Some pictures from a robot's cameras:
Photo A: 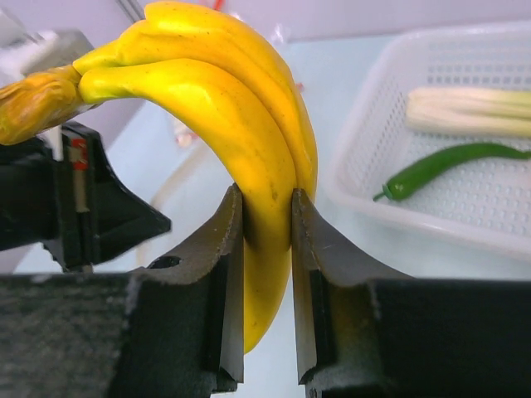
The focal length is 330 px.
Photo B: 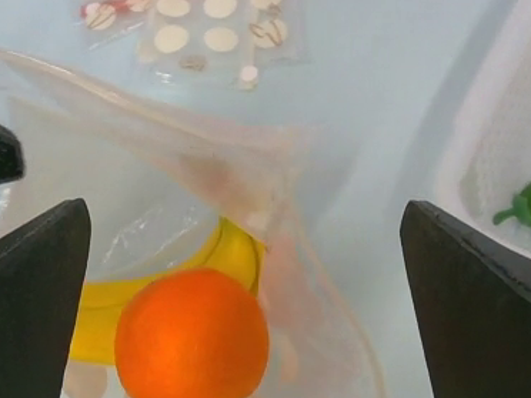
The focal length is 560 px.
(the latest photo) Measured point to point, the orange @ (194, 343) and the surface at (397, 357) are 0.16 m apart.
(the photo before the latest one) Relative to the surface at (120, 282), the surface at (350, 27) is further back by 0.58 m.
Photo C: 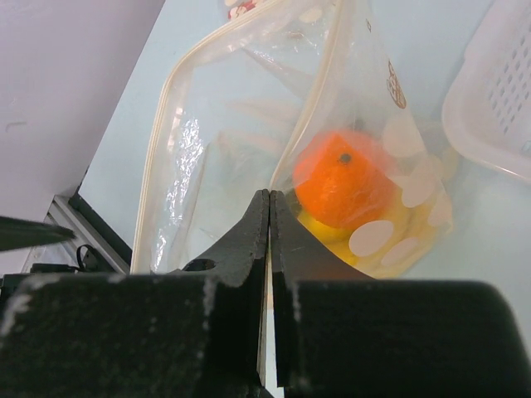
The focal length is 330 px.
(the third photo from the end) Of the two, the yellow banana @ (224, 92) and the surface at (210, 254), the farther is the yellow banana @ (224, 92).
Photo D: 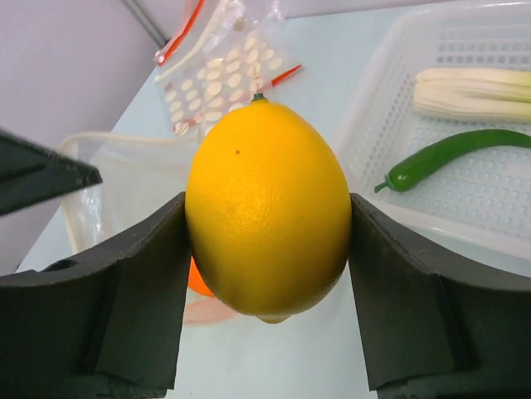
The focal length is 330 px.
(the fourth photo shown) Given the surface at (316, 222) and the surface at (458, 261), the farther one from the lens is the surface at (316, 222).
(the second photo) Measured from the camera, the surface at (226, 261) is 0.37 m away.
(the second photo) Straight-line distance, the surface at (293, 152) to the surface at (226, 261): 0.11 m.
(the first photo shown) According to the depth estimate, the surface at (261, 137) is 0.12 m from the camera.
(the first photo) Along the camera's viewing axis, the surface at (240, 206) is 0.12 m out.
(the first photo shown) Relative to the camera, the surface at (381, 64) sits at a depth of 0.41 m.
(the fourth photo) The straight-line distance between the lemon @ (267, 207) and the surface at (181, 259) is 0.04 m.
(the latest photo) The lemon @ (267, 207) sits 0.10 m from the camera.
